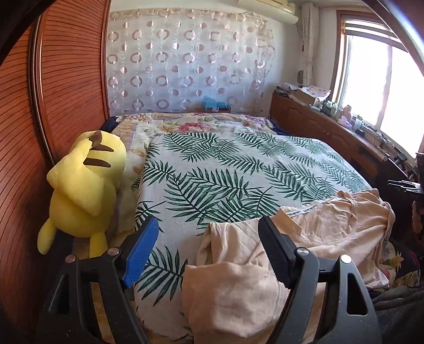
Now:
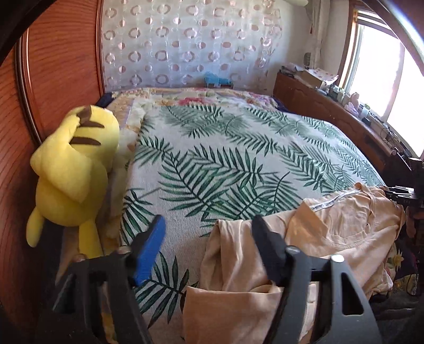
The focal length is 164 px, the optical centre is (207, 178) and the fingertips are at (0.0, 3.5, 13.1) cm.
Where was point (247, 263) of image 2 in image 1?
[231, 251]
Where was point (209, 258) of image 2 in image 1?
[203, 249]
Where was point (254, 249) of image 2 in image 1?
[237, 243]
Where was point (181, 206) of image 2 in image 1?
[182, 214]
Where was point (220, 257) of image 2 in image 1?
[211, 248]
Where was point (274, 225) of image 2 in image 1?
[253, 225]
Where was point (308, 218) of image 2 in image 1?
[284, 222]
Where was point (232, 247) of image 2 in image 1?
[219, 240]
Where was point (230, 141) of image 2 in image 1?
[222, 163]
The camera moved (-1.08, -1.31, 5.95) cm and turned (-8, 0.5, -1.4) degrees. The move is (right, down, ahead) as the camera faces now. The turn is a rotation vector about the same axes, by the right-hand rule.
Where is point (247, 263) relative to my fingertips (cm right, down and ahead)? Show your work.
Match in image 1: (231, 251)
Lens distortion: noticeable, but triangulation still works here
With the camera's turn undone = (231, 251) rotated by (8, -0.5, 1.4) degrees = (227, 225)
Disparity in y = 225 - 263 = -38 px
Pixels from centre = 225 - 178 = 47 px
Depth = (focal length · move down - pixels from centre · move ahead) / disparity = (164 · (-1.31) - 47 · 5.95) / (-38) = (-214.84 - 279.65) / (-38) = -494.49 / (-38) = 13.0 cm
Right of the camera ≈ 3.6 cm
Down from the camera ≈ 7.7 cm
From the fingertips = (right, down, depth) - fingertips = (3.6, 7.7, 13.0) - (0.0, 3.5, 13.1) = (3.6, 4.2, -0.1) cm
Is that point where the fingertips would close? no
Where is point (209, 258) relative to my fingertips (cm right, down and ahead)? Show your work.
Match in image 1: (203, 249)
Lens distortion: small
With the camera's turn undone = (203, 249) rotated by (8, -0.5, 1.4) degrees = (200, 223)
Disparity in y = 223 - 258 = -35 px
Pixels from centre = 223 - 178 = 45 px
Depth = (focal length · move down - pixels from centre · move ahead) / disparity = (164 · (-1.31) - 45 · 5.95) / (-35) = (-214.84 - 267.75) / (-35) = -482.59 / (-35) = 13.8 cm
Right of the camera ≈ 0.2 cm
Down from the camera ≈ 7.5 cm
From the fingertips = (right, down, depth) - fingertips = (0.2, 7.5, 13.8) - (0.0, 3.5, 13.1) = (0.2, 4.0, 0.7) cm
Is that point where the fingertips would close? no
